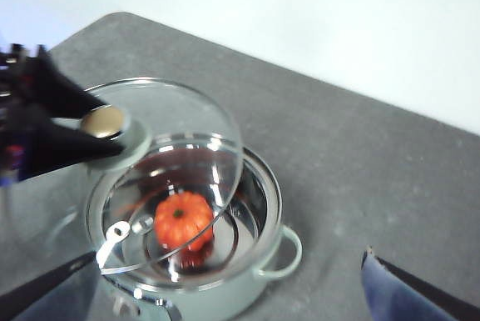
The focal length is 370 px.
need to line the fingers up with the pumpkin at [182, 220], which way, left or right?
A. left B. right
A. left

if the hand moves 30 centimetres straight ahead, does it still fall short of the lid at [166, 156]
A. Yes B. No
A. Yes

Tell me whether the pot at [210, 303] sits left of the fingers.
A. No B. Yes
B. Yes

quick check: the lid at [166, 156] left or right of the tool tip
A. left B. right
A. left

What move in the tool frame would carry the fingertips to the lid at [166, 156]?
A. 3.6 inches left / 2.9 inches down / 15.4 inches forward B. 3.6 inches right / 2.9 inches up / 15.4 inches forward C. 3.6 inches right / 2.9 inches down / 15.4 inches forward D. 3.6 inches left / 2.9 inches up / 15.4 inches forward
A. 3.6 inches left / 2.9 inches down / 15.4 inches forward

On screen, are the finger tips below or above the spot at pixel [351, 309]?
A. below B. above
B. above

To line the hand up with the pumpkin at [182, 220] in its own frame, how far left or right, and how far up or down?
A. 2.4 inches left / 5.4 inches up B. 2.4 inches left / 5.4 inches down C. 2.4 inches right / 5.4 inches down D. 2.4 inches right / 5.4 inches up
B. 2.4 inches left / 5.4 inches down

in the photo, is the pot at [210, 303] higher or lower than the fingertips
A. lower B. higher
A. lower

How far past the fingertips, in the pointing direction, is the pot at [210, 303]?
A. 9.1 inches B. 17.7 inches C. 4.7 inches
A. 9.1 inches

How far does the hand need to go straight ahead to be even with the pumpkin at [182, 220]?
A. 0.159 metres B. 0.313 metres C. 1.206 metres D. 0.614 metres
B. 0.313 metres

